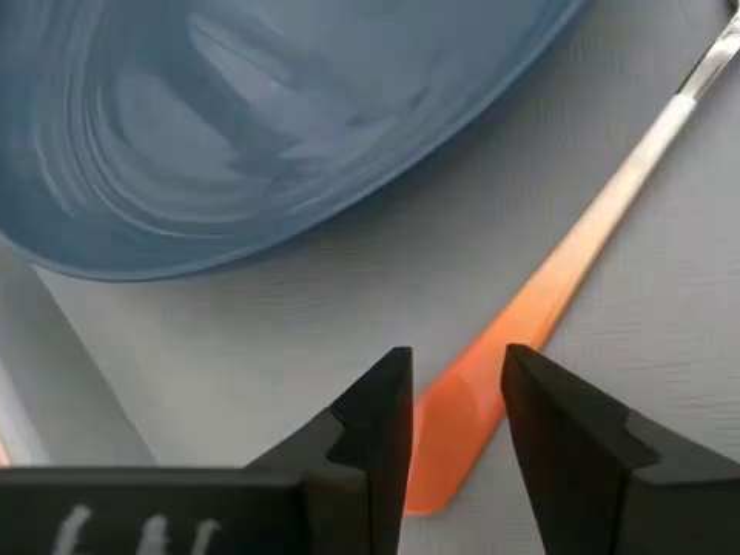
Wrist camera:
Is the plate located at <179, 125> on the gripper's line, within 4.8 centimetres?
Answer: No
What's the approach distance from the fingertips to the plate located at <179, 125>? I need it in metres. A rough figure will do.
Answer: About 0.08 metres.
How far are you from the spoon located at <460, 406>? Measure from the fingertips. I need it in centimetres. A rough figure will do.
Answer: I'd put it at 1 centimetre.
